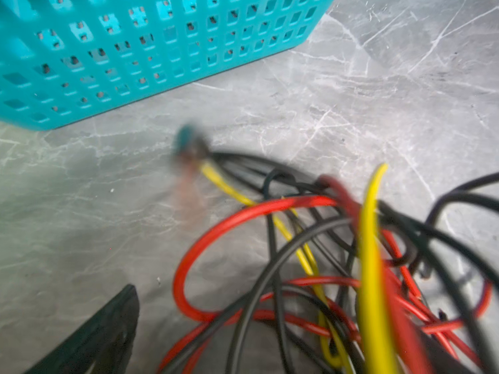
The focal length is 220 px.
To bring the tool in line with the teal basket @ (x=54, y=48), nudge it left.
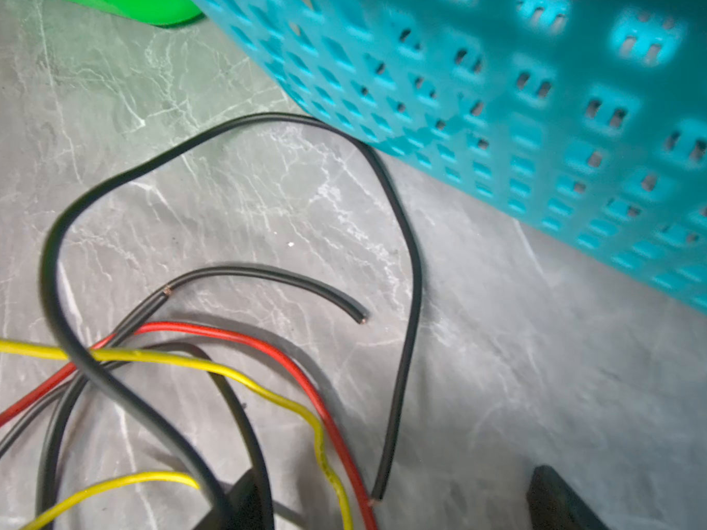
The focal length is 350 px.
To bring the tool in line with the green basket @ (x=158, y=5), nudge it left.
